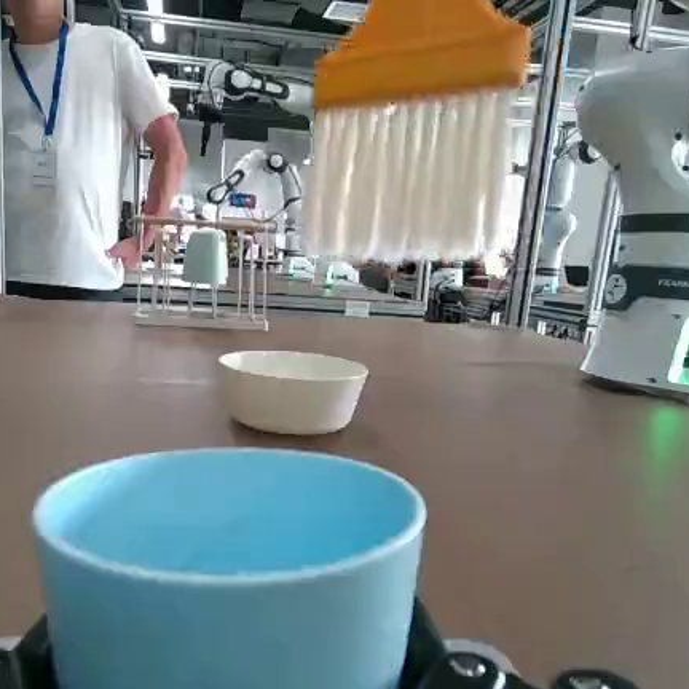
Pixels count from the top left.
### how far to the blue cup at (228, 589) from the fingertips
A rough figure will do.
7 cm.

